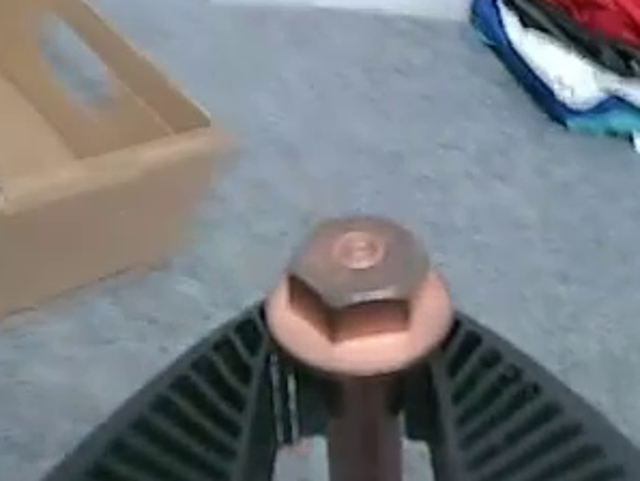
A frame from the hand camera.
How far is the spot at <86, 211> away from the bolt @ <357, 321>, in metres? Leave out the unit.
0.241
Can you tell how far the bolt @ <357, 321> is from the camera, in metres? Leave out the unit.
0.115
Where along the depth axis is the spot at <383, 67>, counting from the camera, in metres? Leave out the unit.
0.628
